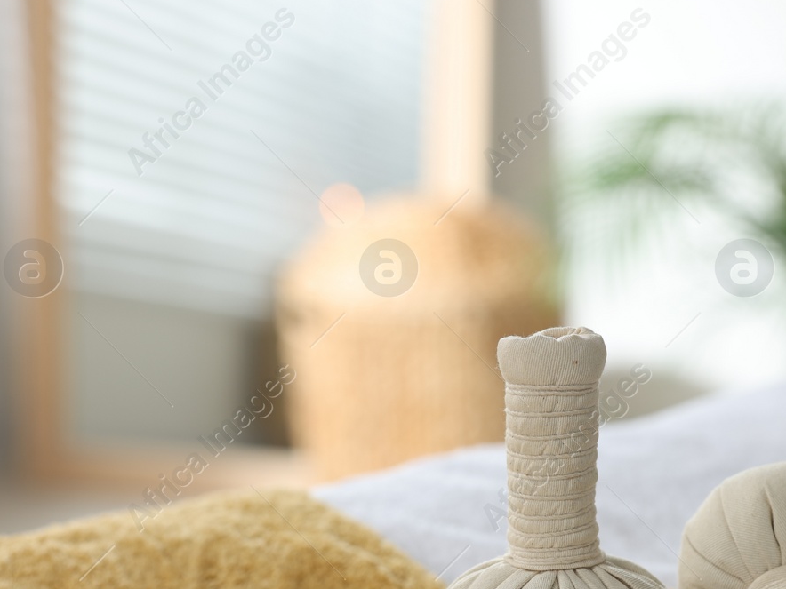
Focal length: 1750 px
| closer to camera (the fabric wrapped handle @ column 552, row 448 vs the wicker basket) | the fabric wrapped handle |
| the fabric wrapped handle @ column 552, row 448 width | 3.9 cm |
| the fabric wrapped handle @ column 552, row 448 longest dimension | 10.5 cm |
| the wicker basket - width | 39.2 cm |
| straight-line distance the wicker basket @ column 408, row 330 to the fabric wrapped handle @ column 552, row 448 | 138.6 cm |
